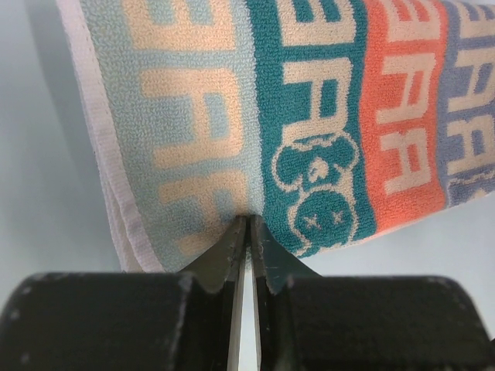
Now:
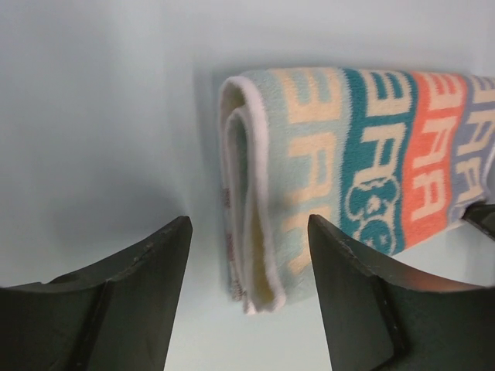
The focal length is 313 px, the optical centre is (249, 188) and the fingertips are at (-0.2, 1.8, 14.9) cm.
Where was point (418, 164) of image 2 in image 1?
[385, 118]
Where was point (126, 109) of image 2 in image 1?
out of view
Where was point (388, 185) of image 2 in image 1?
[339, 145]
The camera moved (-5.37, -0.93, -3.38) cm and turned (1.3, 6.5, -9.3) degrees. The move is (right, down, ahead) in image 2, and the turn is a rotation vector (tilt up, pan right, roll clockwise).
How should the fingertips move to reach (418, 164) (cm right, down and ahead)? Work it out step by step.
Same point in image 1: (385, 118)
Lens distortion: small
With the camera's turn undone = (385, 118) rotated by (-1.3, -6.5, 9.3) degrees = (353, 147)
Shift in x = 353 - 418 = -65 px
Pixels from centre = 353 - 249 = 104 px
Depth = (focal length · move right - pixels from centre · move ahead) / shift = (313 · (-5.37) - 104 · (-3.38)) / (-65) = (-1680.81 - (-351.52)) / (-65) = -1329.29 / (-65) = 20.5 cm
Right of the camera = (x - centre x) · depth / focal length = (418 - 249) · 20.5 / 313 = 11.1 cm
Down from the camera = (y - centre y) · depth / focal length = (164 - 188) · 20.5 / 313 = -1.6 cm
From the fingertips = (right, down, depth) - fingertips = (11.1, -1.6, 20.5) - (-0.2, 1.8, 14.9) = (11.3, -3.4, 5.6) cm
Between the fingers? no
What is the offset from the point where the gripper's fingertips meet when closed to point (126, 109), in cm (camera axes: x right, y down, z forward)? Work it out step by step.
Same point in image 1: out of view, so can't triangulate
Estimated depth ≈ 13.1 cm
Right of the camera = (x - centre x) · depth / focal length = (126 - 249) · 13.1 / 313 = -5.1 cm
Down from the camera = (y - centre y) · depth / focal length = (109 - 188) · 13.1 / 313 = -3.3 cm
From the fingertips = (right, down, depth) - fingertips = (-5.1, -3.3, 13.1) - (-0.2, 1.8, 14.9) = (-4.9, -5.1, -1.8) cm
Between the fingers? no
